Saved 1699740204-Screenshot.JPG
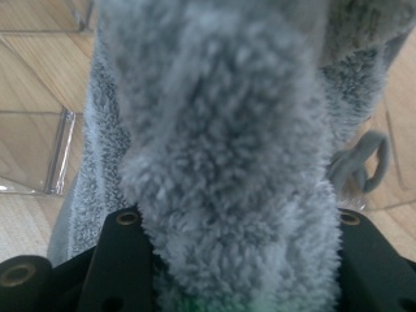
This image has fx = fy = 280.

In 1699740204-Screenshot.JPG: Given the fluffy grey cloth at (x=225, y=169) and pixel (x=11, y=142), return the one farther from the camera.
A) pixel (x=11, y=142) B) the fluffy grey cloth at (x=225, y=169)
A

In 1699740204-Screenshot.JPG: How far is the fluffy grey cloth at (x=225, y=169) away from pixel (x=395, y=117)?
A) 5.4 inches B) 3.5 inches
A

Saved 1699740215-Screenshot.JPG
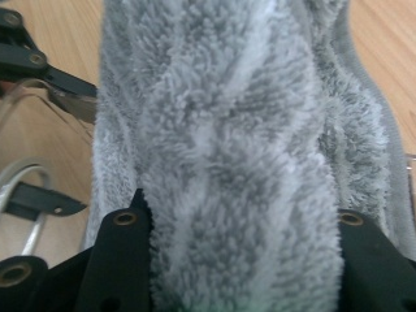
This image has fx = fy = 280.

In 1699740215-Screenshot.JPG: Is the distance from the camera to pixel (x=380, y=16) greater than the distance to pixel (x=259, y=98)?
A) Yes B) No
A

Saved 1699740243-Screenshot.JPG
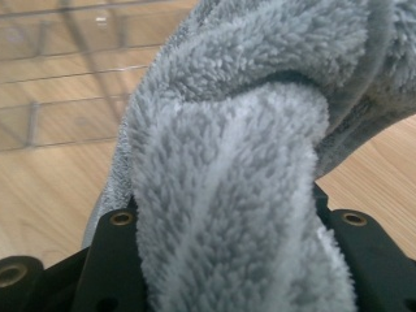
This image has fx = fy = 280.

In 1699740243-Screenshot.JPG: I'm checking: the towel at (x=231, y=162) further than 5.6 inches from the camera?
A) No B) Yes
A

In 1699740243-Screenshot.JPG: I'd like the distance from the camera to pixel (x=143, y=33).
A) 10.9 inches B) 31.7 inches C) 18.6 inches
A

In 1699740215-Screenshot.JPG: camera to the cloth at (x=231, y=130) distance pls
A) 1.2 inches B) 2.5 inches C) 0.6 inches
B

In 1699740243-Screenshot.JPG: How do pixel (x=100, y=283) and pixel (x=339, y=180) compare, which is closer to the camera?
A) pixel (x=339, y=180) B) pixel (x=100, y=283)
B

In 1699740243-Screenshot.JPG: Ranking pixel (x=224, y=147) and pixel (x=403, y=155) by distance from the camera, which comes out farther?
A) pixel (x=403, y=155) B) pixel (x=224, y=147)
A

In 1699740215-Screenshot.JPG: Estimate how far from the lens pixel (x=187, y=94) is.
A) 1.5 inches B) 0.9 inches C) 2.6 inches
C

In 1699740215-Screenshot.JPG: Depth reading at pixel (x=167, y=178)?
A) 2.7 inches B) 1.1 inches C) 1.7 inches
A

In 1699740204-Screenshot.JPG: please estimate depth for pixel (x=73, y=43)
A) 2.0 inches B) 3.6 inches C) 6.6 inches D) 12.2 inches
C

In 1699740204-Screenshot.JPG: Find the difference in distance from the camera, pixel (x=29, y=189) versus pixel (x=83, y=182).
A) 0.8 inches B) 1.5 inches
B

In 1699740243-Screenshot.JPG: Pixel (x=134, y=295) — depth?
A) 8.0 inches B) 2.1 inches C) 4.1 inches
B

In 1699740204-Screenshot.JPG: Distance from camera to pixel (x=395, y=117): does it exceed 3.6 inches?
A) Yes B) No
A

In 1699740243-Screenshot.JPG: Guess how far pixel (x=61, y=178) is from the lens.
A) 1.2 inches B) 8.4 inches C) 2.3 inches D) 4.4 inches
B

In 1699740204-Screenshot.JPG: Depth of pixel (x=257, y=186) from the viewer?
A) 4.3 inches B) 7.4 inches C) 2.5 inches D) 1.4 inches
C

